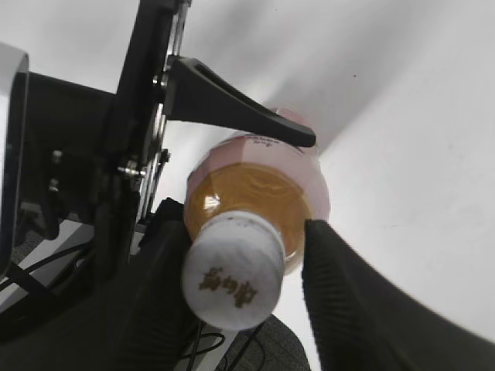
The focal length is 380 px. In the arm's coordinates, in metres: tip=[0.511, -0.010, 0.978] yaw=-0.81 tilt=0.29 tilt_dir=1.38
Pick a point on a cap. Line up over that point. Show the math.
Cap: at (231, 272)
Spot straight below the gripper: (245, 250)
Gap right in the picture ≈ 0.001 m
Gap up in the picture ≈ 0.005 m (measured parallel to the ground, though from here the point appears below the landing spot)
Picture right, in the arm's axes = (cos(yaw), sin(yaw)) = (cos(-0.81), sin(-0.81)) = (0.689, -0.724)
Picture up, in the arm's axes = (-sin(yaw), cos(yaw)) = (0.724, 0.689)
Move = gap right × picture right + gap up × picture up = 0.001 × (0.689, -0.724) + 0.005 × (0.724, 0.689) = (0.004, 0.003) m
Target = tip + move = (0.511, -0.010) + (0.004, 0.003) = (0.515, -0.007) m
Length of the move = √(0.004² + 0.003²) = 0.005 m
Already lined up (within 0.02 m)? 0.005 < 0.02, so yes
